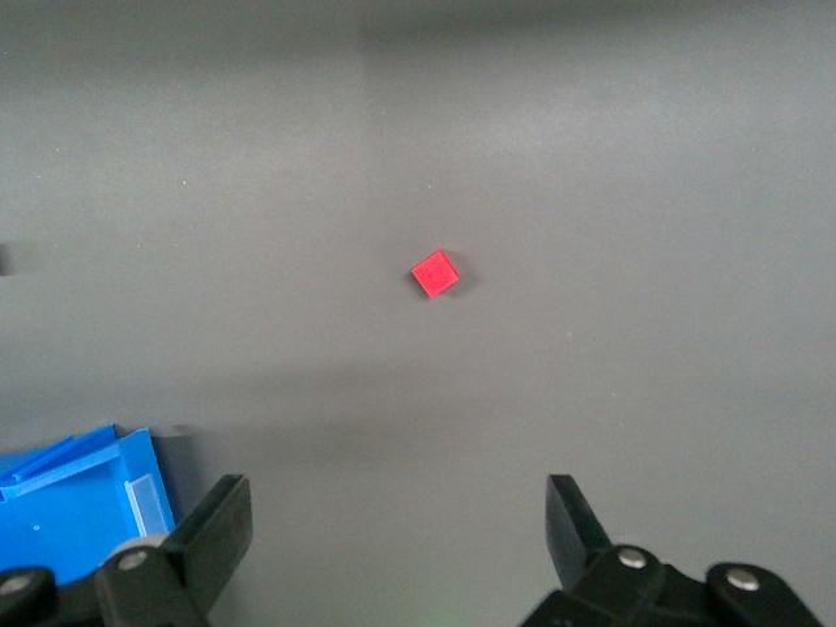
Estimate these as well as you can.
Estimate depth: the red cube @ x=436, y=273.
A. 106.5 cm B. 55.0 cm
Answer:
B
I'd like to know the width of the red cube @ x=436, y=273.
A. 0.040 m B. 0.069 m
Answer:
A
